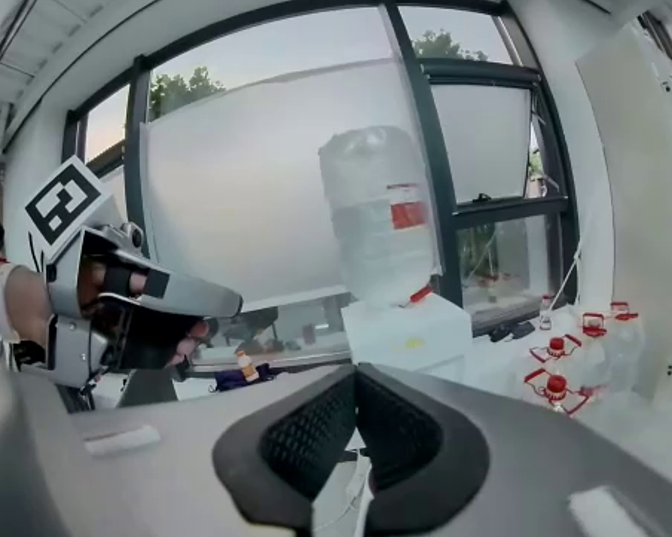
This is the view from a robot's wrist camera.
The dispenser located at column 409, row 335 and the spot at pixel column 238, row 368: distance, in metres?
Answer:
About 1.102 m, straight-line.
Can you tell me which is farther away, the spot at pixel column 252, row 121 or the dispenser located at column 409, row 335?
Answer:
My answer is the spot at pixel column 252, row 121.
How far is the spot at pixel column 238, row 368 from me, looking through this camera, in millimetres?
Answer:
About 1194 mm.
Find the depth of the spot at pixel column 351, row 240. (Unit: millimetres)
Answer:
Its depth is about 510 mm.
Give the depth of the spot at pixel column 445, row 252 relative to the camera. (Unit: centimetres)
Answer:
Depth: 103.8 cm.
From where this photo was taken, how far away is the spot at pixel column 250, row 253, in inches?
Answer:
About 45.8 in from the camera.
